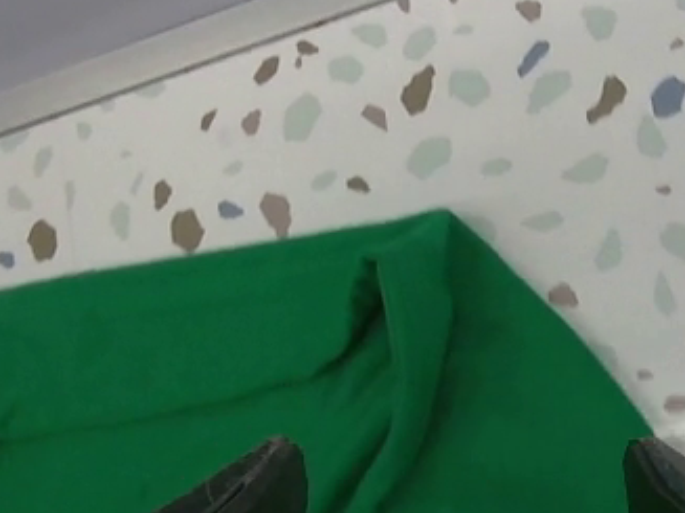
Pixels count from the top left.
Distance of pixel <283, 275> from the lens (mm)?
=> Looks like 327 mm.
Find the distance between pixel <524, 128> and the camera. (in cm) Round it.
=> 31 cm or so.
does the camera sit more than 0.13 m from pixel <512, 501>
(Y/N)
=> Y
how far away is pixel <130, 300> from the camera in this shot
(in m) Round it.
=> Approximately 0.35 m.
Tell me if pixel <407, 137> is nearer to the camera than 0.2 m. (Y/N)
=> N
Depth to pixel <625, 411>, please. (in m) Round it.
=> Its depth is about 0.27 m.
